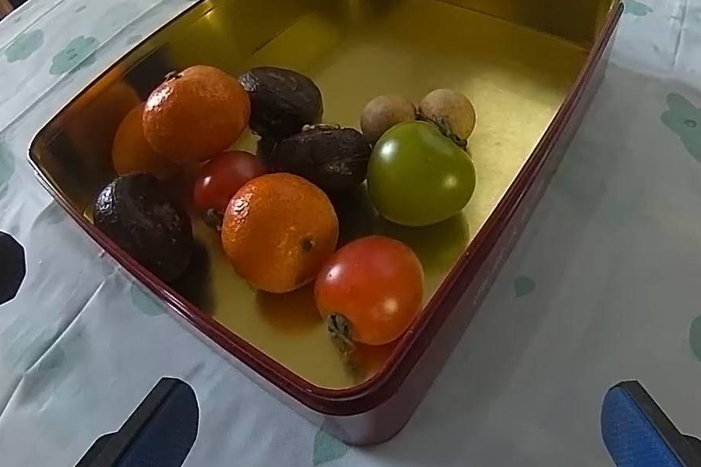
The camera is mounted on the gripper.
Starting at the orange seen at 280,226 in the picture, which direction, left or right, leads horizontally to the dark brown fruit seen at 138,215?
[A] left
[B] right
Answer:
[A]
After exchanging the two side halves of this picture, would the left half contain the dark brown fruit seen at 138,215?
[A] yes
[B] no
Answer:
[B]
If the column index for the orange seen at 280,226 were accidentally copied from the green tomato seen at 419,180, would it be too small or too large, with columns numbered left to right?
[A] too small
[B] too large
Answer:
[B]
